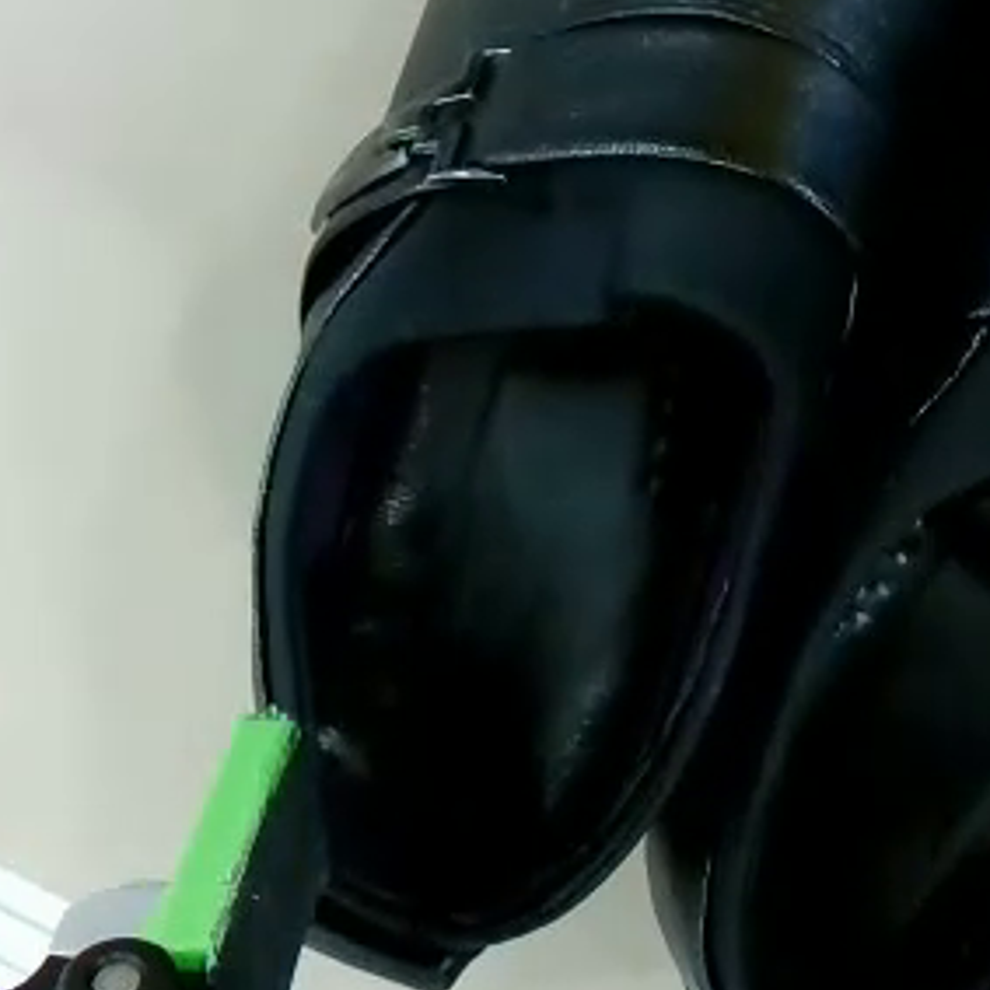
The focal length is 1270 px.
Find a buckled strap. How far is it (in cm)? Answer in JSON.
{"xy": [718, 96], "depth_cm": 15.3}
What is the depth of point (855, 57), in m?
0.158
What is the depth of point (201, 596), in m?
0.260
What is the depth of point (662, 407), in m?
0.157
